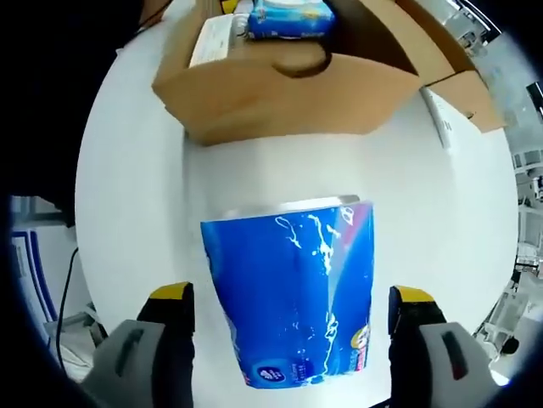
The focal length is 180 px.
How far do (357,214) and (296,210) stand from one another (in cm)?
6.7

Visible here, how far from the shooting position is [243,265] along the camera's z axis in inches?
3.19

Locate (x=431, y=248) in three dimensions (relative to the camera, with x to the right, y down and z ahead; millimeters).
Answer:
(177, 49, 156)

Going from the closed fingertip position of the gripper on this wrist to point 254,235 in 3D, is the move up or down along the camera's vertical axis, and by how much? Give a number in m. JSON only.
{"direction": "up", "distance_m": 0.043}

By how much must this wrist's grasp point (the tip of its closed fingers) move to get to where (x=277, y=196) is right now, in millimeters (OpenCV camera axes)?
(-17, -64, 24)

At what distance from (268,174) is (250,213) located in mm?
37

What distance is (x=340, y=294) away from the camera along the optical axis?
8.3 centimetres

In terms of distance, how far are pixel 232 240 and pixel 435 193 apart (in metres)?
0.225

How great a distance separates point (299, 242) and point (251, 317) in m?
0.048

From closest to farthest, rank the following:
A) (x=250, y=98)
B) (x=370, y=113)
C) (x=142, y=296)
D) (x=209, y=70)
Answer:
1. (x=209, y=70)
2. (x=250, y=98)
3. (x=370, y=113)
4. (x=142, y=296)

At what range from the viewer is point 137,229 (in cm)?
14.5

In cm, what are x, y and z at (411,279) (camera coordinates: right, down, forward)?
(14.5, 8.2, 15.4)

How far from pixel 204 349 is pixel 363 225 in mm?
209

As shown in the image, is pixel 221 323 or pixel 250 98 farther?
pixel 221 323

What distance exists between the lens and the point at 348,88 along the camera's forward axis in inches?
3.38

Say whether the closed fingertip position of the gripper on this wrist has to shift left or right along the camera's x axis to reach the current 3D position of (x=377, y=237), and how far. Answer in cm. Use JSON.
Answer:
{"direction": "right", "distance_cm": 7.8}

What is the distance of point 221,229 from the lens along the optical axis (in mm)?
83

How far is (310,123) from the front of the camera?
0.132 metres

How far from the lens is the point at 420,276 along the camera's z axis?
15.5cm

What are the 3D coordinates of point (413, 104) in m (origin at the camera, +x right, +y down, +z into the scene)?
(0.174, -0.138, 0.163)

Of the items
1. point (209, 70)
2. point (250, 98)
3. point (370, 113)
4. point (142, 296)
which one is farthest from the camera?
point (142, 296)

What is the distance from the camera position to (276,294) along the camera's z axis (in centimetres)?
8.0

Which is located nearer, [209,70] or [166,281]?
[209,70]

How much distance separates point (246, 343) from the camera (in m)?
0.081

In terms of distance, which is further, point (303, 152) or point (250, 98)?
point (303, 152)

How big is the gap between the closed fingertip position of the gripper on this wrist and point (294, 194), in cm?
7.1

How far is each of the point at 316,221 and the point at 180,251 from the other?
0.439ft
